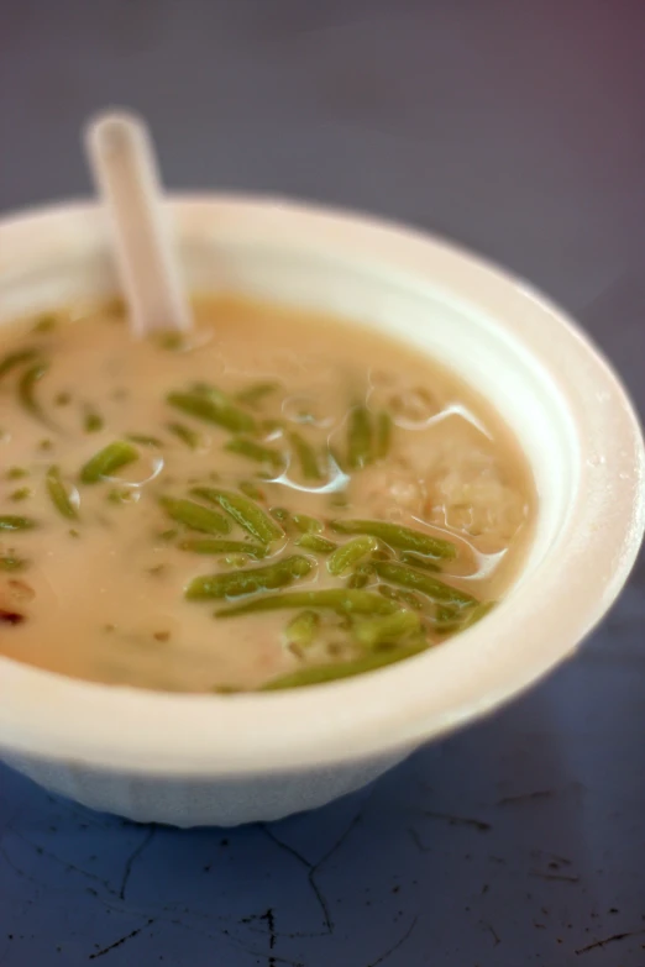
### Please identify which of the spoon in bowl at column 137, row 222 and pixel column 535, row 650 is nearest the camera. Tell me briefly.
The closer one is pixel column 535, row 650.

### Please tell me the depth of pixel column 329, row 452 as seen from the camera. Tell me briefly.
0.326 m, roughly.

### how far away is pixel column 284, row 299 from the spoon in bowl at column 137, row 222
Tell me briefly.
0.040 m

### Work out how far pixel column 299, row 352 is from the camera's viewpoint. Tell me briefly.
About 0.357 m from the camera.

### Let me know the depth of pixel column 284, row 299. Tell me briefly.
It's about 0.368 m away.

